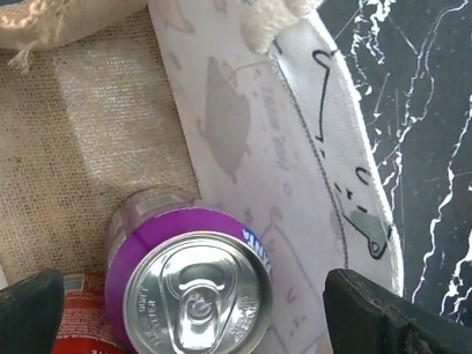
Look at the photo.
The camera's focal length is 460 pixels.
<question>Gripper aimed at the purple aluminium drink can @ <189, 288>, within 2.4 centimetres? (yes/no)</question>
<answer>yes</answer>
